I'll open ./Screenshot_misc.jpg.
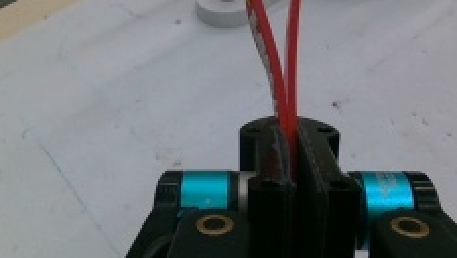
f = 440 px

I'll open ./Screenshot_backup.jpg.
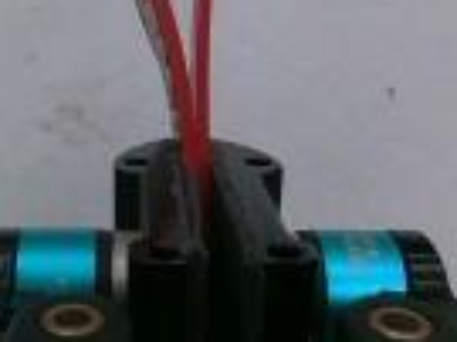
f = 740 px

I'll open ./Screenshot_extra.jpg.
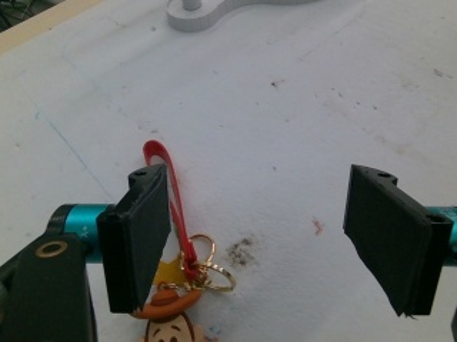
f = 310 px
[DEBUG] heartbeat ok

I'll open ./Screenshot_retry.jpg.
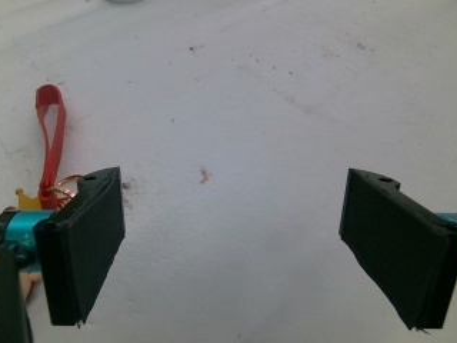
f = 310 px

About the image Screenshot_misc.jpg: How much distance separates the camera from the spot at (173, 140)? 11.6 inches.
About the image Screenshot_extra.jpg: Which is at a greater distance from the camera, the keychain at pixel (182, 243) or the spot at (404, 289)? The keychain at pixel (182, 243).
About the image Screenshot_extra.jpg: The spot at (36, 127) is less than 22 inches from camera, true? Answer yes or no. Yes.
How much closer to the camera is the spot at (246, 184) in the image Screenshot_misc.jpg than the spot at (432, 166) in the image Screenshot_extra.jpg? 5.6 inches.
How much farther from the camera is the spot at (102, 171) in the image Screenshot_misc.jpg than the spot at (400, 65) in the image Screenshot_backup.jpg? 4.1 inches.
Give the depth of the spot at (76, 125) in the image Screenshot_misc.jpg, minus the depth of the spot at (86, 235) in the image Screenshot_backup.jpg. 8.9 inches.
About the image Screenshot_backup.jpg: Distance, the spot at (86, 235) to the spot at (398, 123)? 4.1 inches.
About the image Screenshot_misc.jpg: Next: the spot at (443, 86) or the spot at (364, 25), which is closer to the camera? The spot at (443, 86).
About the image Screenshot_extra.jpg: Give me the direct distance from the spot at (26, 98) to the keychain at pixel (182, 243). 8.9 inches.
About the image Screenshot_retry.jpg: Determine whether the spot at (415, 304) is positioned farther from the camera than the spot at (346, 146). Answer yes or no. No.
